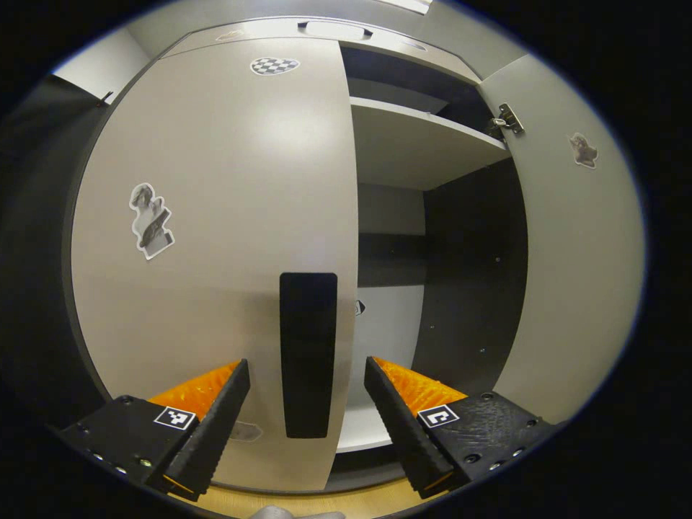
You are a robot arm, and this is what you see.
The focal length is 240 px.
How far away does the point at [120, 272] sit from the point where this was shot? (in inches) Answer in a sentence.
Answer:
The estimated depth of the point at [120, 272] from the camera is 4.3 inches.
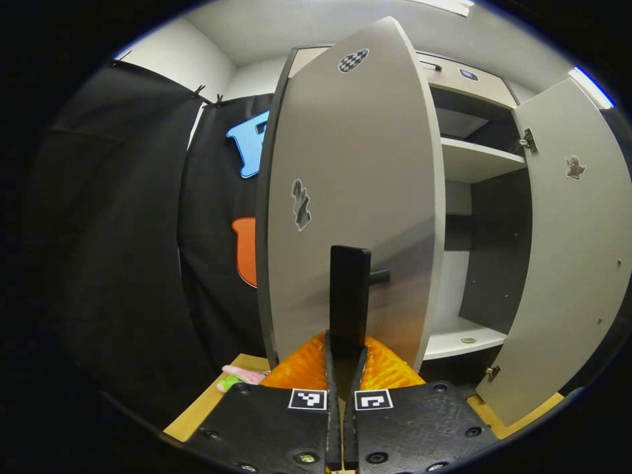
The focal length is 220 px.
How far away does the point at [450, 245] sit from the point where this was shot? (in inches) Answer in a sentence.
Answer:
The estimated depth of the point at [450, 245] from the camera is 19.2 inches.
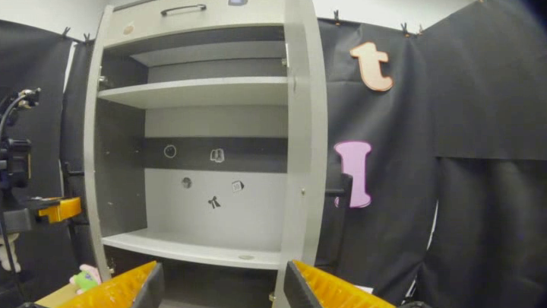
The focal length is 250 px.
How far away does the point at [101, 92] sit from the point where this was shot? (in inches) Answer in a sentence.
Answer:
The estimated depth of the point at [101, 92] from the camera is 18.1 inches.
